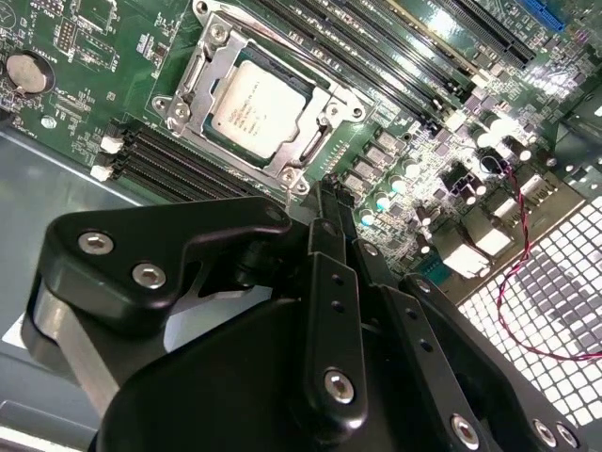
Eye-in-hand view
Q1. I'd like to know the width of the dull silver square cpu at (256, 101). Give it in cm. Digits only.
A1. 4.2

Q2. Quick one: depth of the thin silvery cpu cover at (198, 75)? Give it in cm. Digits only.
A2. 19.2

